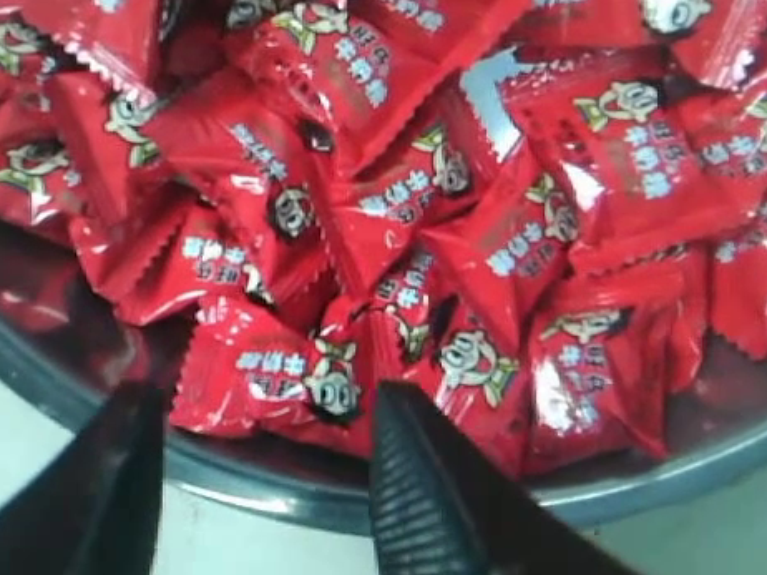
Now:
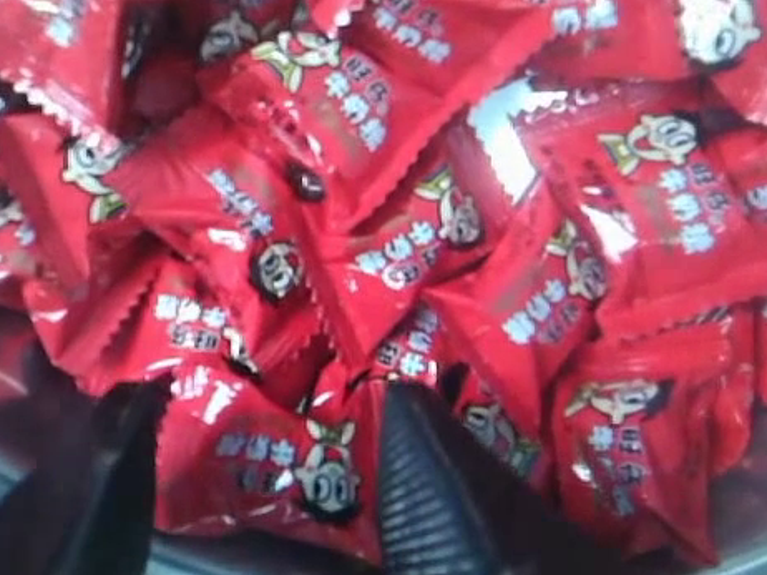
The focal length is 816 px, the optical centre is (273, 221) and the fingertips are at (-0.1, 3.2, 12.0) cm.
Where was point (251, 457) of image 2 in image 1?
[267, 369]
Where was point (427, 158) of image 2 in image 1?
[423, 116]
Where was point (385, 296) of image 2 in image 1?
[385, 236]
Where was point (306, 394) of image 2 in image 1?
[315, 322]
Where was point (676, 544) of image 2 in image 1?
[635, 445]
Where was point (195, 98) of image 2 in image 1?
[221, 62]
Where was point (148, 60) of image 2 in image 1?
[180, 28]
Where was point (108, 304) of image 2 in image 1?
[142, 244]
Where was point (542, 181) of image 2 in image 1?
[524, 140]
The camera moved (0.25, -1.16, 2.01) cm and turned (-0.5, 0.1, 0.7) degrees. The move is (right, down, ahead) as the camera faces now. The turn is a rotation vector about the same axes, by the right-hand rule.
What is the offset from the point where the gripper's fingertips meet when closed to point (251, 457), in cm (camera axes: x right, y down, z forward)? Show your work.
Same point in image 1: (267, 369)
Lens distortion: small
Corrected for the turn = (267, 369) rotated by (0.5, -0.1, -0.7) degrees = (267, 362)
Shift in y = 362 - 457 = -95 px
Pixels from centre = 362 - 221 = 141 px
Depth = (focal length * move down - pixels from centre * move ahead) / shift = (816 * (-1.16) - 141 * 2.01) / (-95) = (-946.56 - 283.41) / (-95) = -1229.97 / (-95) = 12.9 cm
Right of the camera = (x - centre x) * depth / focal length = (251 - 273) * 12.9 / 816 = -0.3 cm
Down from the camera = (y - centre y) * depth / focal length = (457 - 221) * 12.9 / 816 = 3.7 cm
Offset = (right, down, depth) - fingertips = (-0.3, 3.7, 12.9) - (-0.1, 3.2, 12.0) = (-0.2, 0.5, 0.9) cm
Between the fingers? maybe
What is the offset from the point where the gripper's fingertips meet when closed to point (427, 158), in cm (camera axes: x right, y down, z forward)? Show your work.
Same point in image 1: (423, 116)
Lens distortion: small
Corrected for the turn = (423, 116) rotated by (0.5, -0.1, -0.7) degrees = (420, 107)
Shift in y = 107 - 158 = -51 px
Pixels from centre = 107 - 221 = -114 px
Depth = (focal length * move down - pixels from centre * move ahead) / shift = (816 * (-1.16) - (-114) * 2.01) / (-51) = (-946.56 - (-229.14)) / (-51) = -717.42 / (-51) = 14.1 cm
Right of the camera = (x - centre x) * depth / focal length = (427 - 273) * 14.1 / 816 = 2.7 cm
Down from the camera = (y - centre y) * depth / focal length = (158 - 221) * 14.1 / 816 = -1.1 cm
Offset = (right, down, depth) - fingertips = (2.7, -1.1, 14.1) - (-0.1, 3.2, 12.0) = (2.8, -4.3, 2.1) cm
Between the fingers? no
